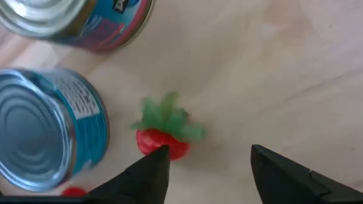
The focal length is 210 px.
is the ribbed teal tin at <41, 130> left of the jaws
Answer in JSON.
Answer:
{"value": true}
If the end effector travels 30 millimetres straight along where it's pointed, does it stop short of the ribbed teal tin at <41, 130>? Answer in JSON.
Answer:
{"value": false}
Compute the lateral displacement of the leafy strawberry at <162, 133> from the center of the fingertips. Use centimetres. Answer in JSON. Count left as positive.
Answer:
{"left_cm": 2.9}
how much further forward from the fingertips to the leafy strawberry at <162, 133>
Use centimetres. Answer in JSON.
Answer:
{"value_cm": 2.3}
